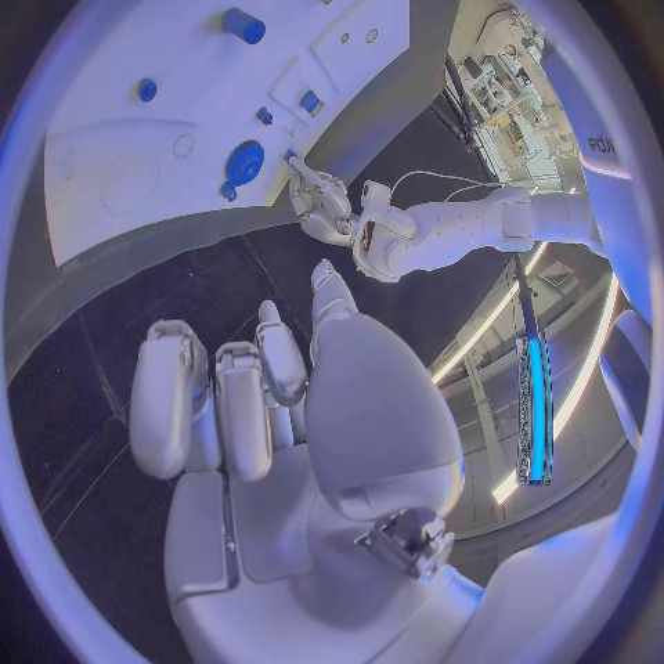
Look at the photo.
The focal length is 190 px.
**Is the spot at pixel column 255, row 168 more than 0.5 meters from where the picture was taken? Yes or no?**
no

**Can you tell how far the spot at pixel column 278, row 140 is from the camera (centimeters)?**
~22.9 centimeters

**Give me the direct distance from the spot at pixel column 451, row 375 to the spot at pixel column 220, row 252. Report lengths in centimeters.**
~345.7 centimeters

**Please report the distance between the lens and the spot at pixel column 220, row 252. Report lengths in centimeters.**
~71.7 centimeters

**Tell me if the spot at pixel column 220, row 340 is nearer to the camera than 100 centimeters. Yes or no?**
yes

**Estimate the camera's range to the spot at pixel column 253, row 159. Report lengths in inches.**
~8.1 inches

